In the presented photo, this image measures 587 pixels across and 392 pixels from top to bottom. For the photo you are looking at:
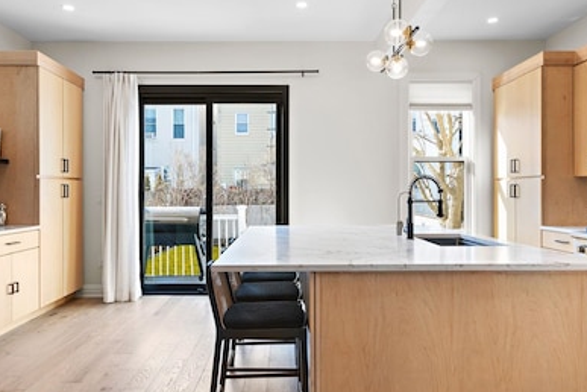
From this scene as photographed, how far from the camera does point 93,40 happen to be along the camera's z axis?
18.3 feet

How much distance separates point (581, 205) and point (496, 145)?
1112mm

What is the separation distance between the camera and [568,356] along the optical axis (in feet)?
7.31

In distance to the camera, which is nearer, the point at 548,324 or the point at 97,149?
the point at 548,324

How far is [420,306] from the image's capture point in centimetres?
222

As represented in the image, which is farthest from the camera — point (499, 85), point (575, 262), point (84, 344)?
point (499, 85)

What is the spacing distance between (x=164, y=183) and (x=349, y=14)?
260 cm

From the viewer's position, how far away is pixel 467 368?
2.22 meters

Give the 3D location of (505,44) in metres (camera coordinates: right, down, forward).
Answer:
(2.21, -1.57, 5.64)

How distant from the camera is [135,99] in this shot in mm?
5562

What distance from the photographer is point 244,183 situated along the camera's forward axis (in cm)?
577

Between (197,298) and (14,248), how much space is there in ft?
6.42

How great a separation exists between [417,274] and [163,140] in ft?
13.6

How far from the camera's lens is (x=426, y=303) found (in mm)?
2222

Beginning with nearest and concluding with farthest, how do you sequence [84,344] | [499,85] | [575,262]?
[575,262] < [84,344] < [499,85]

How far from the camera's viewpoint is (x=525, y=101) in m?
4.86

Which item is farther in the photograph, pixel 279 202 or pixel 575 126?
pixel 279 202

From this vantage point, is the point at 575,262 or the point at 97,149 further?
the point at 97,149

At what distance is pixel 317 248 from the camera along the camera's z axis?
2.61 meters

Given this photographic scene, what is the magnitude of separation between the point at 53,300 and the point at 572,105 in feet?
16.0

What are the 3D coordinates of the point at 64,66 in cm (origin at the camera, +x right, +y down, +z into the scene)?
(-239, -135, 555)

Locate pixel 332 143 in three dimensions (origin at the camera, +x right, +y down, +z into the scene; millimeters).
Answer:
(415, -556, 5705)

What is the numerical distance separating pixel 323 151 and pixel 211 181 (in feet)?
4.09
